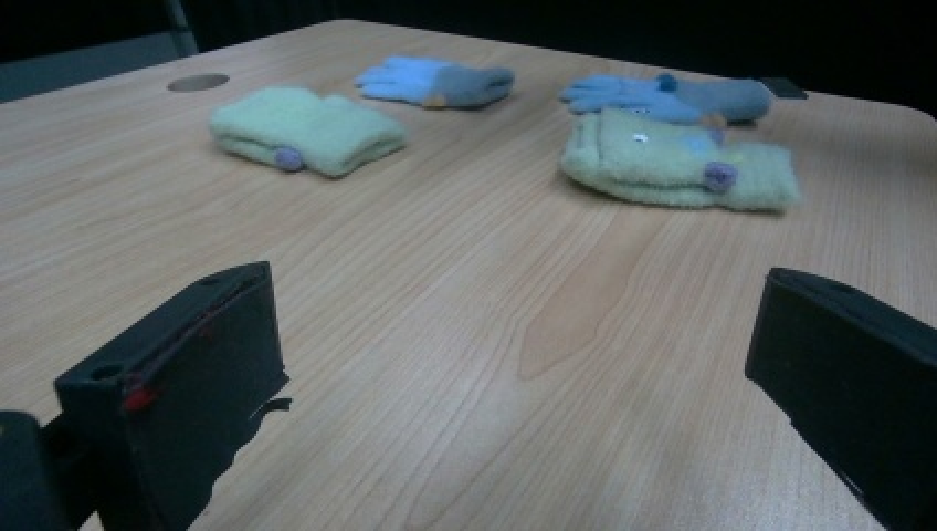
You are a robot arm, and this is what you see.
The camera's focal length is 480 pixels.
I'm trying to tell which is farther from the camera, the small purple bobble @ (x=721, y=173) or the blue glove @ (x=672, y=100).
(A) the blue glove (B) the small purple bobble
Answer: A
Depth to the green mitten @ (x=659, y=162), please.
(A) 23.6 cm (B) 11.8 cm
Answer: A
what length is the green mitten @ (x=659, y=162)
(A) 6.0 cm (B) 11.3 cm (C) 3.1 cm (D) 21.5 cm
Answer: B
